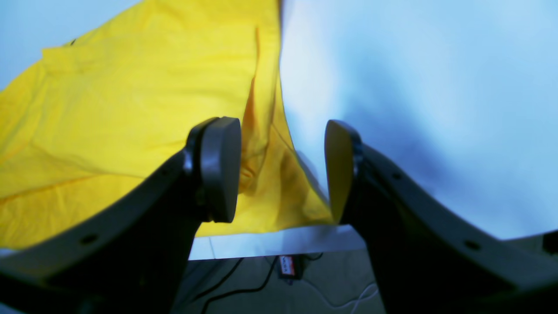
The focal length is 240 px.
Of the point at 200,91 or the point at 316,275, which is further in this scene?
the point at 316,275

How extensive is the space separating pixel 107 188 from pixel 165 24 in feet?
0.548

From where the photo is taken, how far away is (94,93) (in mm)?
230

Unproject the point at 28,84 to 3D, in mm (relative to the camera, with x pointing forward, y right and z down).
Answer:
(259, -278, -81)

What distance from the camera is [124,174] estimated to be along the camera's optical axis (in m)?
0.228

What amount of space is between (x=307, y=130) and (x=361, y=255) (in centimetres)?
86.7

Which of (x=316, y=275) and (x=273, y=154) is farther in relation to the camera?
(x=316, y=275)

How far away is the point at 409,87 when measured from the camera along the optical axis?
179mm

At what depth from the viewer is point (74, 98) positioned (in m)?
0.237

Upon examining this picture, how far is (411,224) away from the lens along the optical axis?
0.062m

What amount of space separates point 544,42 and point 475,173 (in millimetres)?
97

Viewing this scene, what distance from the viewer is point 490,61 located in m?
0.164

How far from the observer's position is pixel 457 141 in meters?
0.175

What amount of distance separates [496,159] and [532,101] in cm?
4.5

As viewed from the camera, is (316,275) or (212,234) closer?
(212,234)

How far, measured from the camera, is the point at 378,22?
17.8 centimetres

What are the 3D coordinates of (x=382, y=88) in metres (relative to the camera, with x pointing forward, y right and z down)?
(0.183, 0.079, -0.053)

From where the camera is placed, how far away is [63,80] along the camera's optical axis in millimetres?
243

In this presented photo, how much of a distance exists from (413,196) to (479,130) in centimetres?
15.1

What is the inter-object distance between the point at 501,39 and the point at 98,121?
337 mm

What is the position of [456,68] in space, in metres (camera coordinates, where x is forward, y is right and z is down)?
(0.170, 0.126, -0.064)
